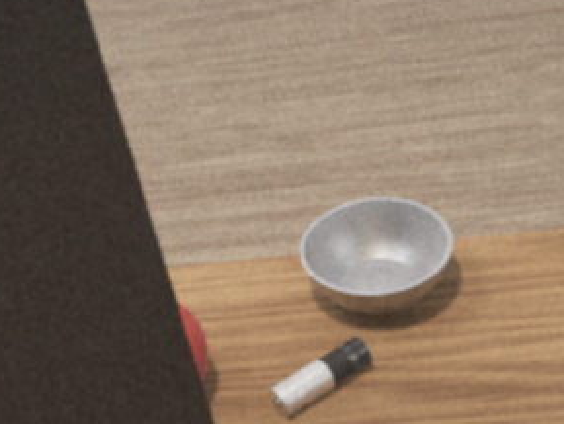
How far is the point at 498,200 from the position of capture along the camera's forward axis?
205.7cm

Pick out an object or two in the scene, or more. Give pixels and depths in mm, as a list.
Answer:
- battery [321,376]: 547 mm
- bowl [377,253]: 655 mm

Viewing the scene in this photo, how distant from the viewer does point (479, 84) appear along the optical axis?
8.190 feet

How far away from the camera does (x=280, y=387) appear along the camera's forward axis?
0.541 m

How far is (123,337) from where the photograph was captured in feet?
1.111

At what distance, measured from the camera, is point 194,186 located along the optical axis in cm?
229.1

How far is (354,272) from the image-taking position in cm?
64.5

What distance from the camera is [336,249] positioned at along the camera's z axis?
0.650 meters

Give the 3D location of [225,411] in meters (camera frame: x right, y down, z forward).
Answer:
(-0.038, 0.132, 0.559)

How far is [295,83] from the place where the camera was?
2662 millimetres
